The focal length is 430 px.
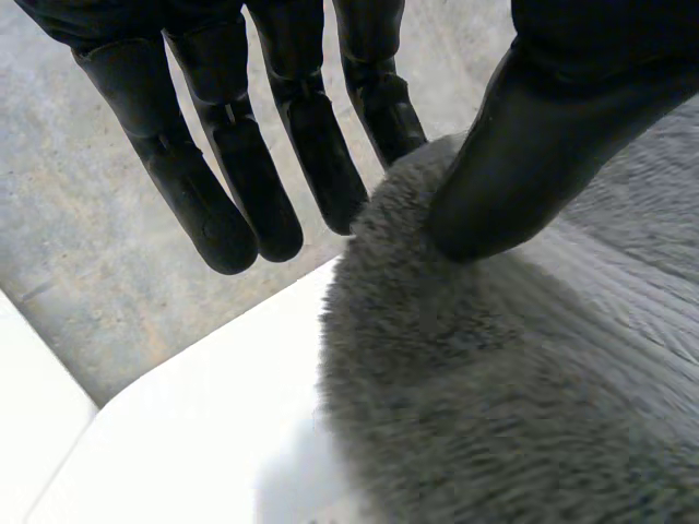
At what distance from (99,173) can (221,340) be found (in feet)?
0.704

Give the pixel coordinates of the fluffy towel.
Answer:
(492,405)

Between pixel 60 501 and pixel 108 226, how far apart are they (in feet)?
0.861

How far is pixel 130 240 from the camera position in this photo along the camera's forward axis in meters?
0.459

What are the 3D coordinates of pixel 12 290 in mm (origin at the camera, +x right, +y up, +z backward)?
(-347, -26, -436)

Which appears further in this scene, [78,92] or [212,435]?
[78,92]

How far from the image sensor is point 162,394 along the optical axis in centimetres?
39.3

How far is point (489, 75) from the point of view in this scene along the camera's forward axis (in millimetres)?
541

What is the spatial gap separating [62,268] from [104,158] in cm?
12.2

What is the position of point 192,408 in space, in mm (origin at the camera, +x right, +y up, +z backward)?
(-123, -112, -332)

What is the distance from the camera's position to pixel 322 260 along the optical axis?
51.5cm

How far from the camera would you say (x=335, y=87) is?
0.491 meters

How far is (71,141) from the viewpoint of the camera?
431mm

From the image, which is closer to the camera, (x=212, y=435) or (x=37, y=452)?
(x=212, y=435)

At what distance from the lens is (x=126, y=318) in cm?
46.9

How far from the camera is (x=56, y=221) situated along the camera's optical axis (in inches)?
17.24

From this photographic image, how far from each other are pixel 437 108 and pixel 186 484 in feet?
1.552

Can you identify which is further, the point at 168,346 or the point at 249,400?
the point at 168,346
